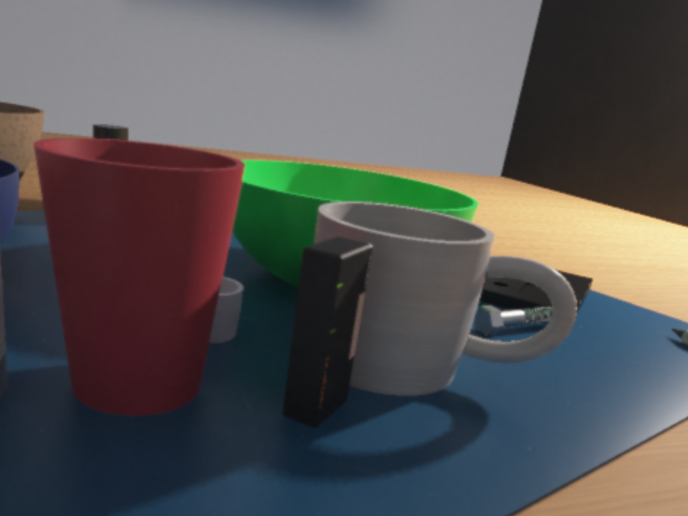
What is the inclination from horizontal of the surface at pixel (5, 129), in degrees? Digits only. 79
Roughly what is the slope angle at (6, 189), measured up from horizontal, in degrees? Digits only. 88
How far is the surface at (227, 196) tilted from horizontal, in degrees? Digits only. 82
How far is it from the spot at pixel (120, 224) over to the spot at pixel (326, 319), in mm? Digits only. 76
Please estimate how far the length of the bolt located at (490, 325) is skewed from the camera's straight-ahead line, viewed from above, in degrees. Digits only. 55
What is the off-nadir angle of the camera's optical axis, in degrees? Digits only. 76
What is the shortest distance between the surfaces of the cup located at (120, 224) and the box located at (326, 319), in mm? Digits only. 28
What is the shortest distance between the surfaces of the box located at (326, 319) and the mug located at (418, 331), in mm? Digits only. 12
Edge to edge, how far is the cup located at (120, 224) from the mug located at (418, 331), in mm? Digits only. 44
